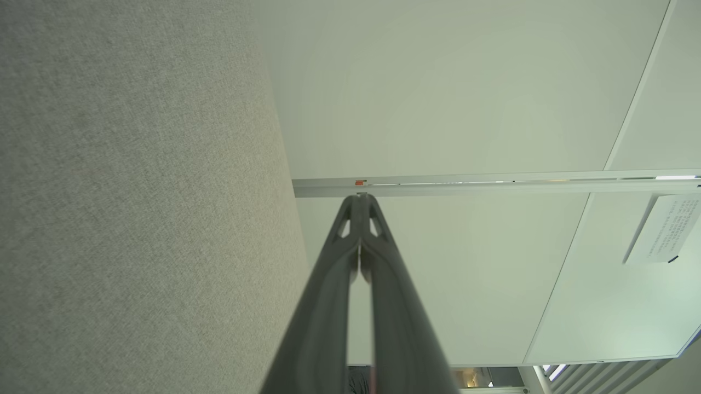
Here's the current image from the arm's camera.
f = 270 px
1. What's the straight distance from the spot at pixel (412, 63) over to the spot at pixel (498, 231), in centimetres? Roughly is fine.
Roughly 62 centimetres
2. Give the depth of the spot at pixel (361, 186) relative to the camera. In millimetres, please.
Roughly 848 millimetres
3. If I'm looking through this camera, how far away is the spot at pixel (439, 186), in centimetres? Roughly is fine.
Roughly 83 centimetres
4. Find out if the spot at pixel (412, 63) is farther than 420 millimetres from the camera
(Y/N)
Y
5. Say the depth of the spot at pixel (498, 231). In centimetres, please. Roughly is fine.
Roughly 90 centimetres
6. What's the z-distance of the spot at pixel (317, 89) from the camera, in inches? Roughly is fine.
Roughly 28 inches
